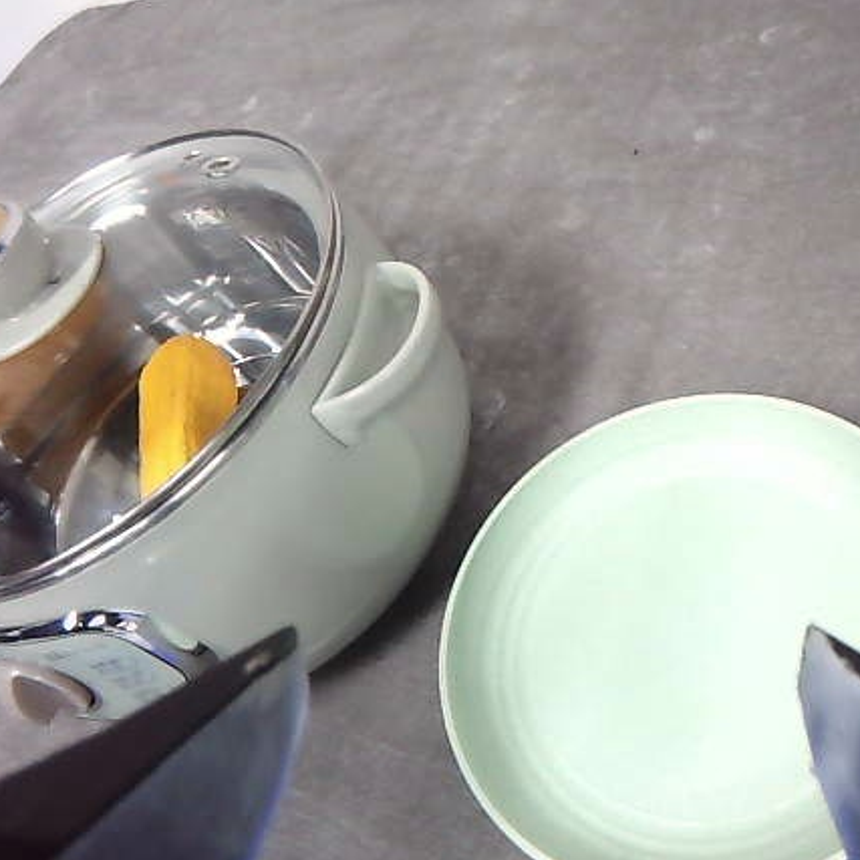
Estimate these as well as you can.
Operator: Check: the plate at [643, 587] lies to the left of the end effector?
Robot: No
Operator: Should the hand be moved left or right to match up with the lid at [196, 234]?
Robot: Left
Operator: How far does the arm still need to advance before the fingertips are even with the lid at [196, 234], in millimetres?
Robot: 327 millimetres
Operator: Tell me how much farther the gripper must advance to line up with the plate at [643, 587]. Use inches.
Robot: 8.5 inches
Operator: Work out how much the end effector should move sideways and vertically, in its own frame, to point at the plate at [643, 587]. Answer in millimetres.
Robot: Right 38 millimetres and down 106 millimetres
